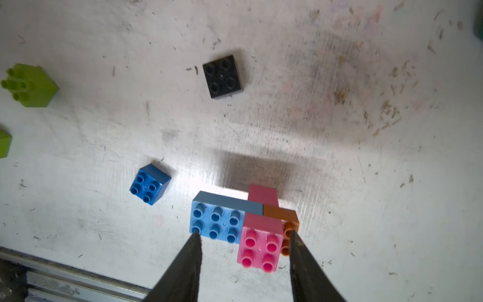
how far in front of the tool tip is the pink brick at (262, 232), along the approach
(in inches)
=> 0.9 inches
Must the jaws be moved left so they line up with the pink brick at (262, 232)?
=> no
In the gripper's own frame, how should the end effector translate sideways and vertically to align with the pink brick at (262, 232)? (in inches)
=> right 0.5 inches, down 0.8 inches
